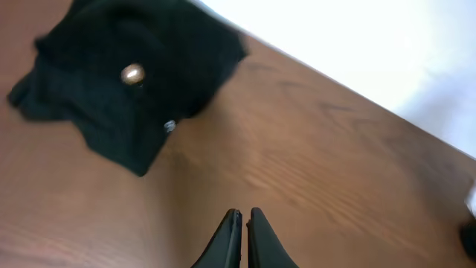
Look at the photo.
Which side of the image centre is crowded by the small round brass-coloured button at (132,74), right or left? Left
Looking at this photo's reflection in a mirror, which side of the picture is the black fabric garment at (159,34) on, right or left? Right
